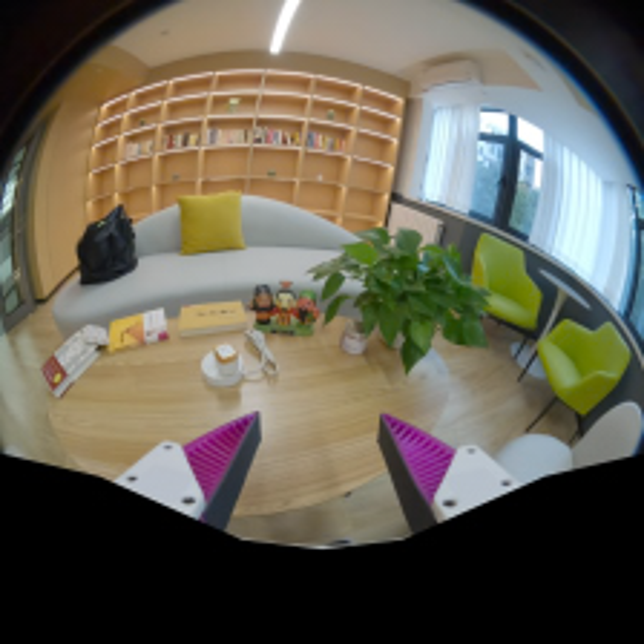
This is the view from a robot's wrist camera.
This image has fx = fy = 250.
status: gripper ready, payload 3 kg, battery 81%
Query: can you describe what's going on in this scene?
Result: it's a bright lounge with a curved pale sofa in front of a big lit bookshelf, and a wooden table up close holding a plant, some reading material and a few small figures. green chairs sit by the windows on the right, and two gripper fingers reach in from the bottom.
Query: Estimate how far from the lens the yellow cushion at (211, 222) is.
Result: 4.2 ft
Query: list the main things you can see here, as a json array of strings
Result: ["sofa", "cushion", "black bag", "bookshelf", "books", "wooden table", "potted plant", "figurines", "green chairs", "window", "curtains"]
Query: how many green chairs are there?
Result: two green chairs
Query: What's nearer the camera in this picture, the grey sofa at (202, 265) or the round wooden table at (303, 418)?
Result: the round wooden table
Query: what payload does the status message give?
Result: the payload is given as 3 kg.
